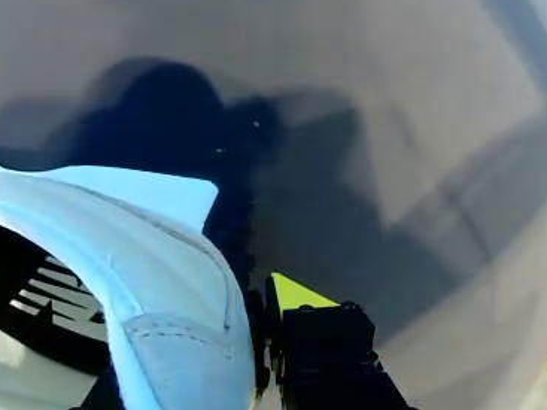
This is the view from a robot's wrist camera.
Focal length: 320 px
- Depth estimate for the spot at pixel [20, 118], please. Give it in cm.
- Around 11.7 centimeters.
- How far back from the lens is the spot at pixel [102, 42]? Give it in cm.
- Depth: 12.2 centimeters.
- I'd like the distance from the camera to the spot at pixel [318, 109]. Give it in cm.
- Around 15.8 centimeters.
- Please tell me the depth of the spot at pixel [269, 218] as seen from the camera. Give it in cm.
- I'd say 16.2 centimeters.
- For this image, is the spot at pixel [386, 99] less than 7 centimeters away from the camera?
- no
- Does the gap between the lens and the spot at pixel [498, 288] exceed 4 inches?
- yes
